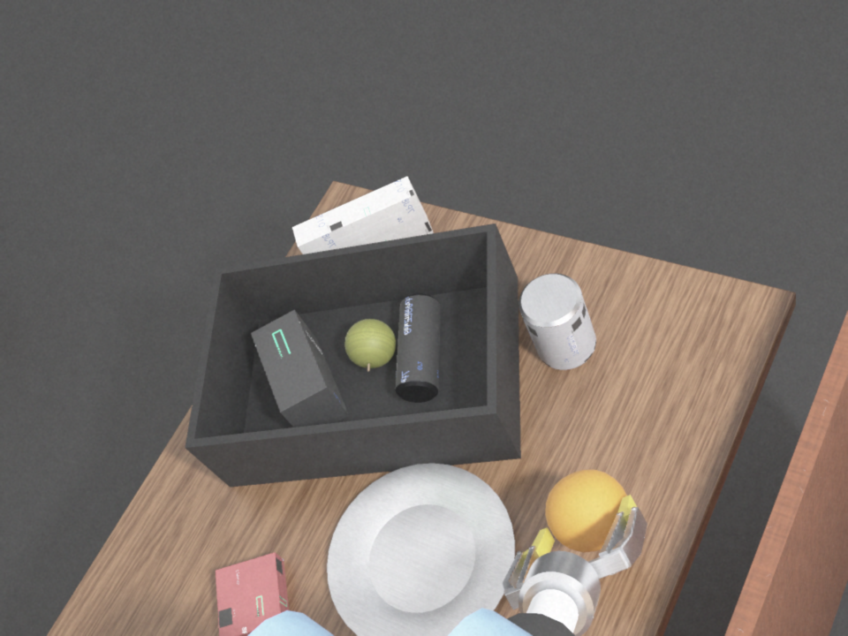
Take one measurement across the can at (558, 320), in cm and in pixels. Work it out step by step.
Physical span ≈ 7.1 cm
Endpoints: (528, 331), (587, 311)
Span in the image = √((587 - 528)² + (331 - 311)²) = 62 px
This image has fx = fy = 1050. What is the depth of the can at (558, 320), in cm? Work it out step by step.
Distance = focal length × physical span / span in the image = 1050 × 7.1 / 62 = 120.2 cm
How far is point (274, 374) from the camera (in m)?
1.308
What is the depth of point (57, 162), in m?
2.826
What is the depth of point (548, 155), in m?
2.316
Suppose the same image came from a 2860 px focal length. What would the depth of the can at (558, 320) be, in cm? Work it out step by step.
Distance = focal length × physical span / span in the image = 2860 × 7.1 / 62 = 327.5 cm
